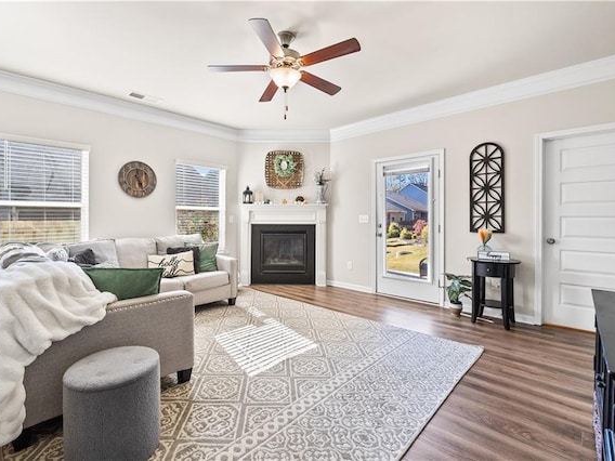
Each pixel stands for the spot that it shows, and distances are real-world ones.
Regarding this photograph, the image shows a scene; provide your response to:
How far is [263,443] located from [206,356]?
1.20 metres

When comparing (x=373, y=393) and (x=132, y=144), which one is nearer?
(x=373, y=393)

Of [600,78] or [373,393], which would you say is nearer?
[373,393]

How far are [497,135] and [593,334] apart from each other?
2.34 metres

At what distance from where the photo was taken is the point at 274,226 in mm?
5588

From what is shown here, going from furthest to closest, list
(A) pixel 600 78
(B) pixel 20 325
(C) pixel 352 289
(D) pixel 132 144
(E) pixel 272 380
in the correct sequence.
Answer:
1. (C) pixel 352 289
2. (D) pixel 132 144
3. (A) pixel 600 78
4. (E) pixel 272 380
5. (B) pixel 20 325

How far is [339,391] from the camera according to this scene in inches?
85.8

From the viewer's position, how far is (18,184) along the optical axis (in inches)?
136

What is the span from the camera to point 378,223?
5007mm

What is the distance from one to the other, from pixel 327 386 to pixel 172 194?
12.4ft

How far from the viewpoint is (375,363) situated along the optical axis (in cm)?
261

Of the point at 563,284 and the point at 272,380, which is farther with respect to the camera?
the point at 563,284

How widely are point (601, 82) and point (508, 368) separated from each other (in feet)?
9.67

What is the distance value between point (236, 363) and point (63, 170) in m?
3.22

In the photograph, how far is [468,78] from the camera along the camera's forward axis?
11.7ft

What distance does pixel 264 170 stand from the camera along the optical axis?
18.8 ft

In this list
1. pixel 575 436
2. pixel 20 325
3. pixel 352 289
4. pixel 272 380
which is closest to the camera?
pixel 20 325

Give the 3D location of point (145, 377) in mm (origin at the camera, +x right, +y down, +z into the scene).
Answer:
(-798, 721, 1539)

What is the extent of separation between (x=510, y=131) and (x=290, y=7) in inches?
114

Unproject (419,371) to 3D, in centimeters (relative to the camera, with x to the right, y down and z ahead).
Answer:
(85, 108, 247)

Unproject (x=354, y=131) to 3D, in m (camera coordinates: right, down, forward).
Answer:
(0.76, -1.62, 5.24)

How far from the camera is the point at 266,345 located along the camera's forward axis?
9.56 ft

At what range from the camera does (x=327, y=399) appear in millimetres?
2073
